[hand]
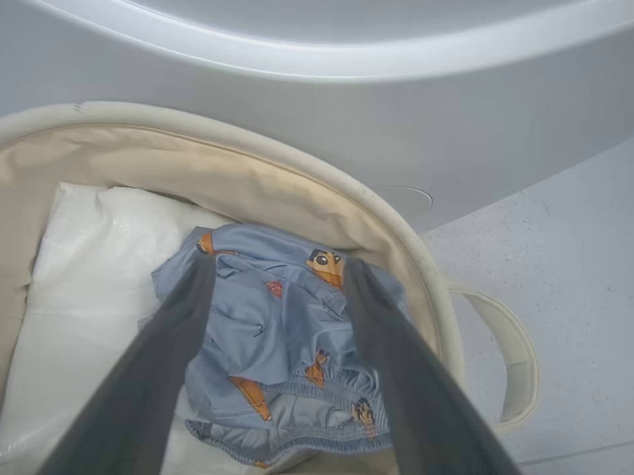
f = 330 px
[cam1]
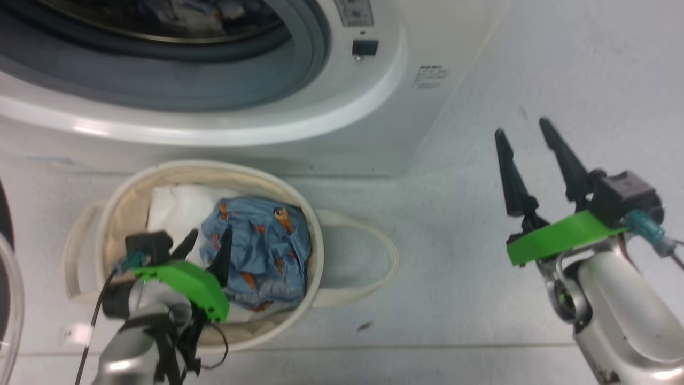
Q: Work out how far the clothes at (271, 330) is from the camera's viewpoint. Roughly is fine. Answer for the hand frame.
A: 231 mm
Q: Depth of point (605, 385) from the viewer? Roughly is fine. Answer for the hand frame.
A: 561 mm
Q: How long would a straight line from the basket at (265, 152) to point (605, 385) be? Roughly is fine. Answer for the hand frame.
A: 688 mm
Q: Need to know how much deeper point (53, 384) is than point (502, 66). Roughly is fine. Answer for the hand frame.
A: 31 mm
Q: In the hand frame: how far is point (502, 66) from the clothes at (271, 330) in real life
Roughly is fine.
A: 219 mm
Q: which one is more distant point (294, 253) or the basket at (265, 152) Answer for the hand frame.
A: point (294, 253)
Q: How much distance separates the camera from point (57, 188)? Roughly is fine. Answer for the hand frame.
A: 225 mm
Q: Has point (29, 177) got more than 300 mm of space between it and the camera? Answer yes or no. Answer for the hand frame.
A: no
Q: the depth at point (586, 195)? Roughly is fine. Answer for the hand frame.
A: 696 mm
